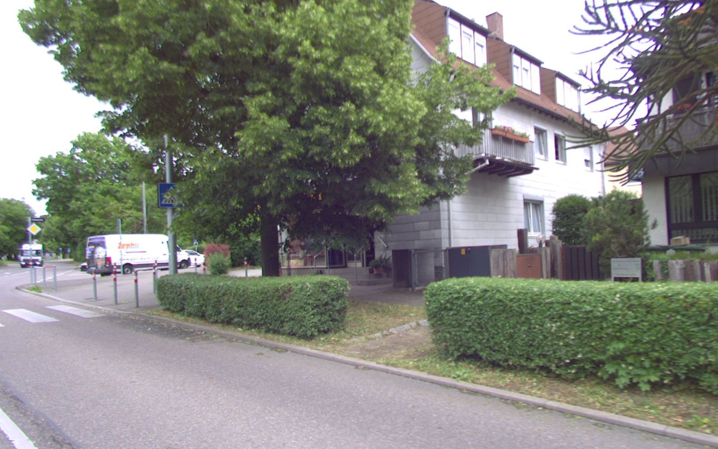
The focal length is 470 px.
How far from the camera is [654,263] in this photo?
9.08 m

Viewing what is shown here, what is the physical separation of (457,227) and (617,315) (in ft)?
35.5

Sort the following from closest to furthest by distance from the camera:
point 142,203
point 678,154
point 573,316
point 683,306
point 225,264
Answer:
point 683,306 < point 573,316 < point 678,154 < point 225,264 < point 142,203

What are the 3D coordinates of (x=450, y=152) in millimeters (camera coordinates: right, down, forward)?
(2408, -1832, 12335)

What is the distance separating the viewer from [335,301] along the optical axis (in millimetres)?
7556

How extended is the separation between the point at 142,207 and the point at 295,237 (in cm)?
4819

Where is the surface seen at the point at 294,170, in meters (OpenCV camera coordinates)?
(-1.09, -0.90, 8.29)

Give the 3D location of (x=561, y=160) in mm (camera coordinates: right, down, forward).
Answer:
(9304, -2852, 21429)

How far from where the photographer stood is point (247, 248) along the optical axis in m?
29.5

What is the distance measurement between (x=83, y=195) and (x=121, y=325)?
50925mm

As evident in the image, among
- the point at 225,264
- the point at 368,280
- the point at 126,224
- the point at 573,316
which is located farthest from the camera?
the point at 126,224

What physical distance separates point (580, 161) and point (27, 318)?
22.0m

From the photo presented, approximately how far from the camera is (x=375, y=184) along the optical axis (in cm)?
860

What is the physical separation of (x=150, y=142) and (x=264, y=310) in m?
7.64

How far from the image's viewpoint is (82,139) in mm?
54483

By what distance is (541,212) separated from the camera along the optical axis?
19.5m

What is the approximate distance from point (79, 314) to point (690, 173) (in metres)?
15.9

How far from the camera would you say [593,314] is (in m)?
4.40

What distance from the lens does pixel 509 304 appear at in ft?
16.3

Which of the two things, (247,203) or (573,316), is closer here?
(573,316)

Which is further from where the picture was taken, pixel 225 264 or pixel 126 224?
pixel 126 224

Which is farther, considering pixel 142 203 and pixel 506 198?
pixel 142 203

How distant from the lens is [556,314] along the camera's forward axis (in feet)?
15.1
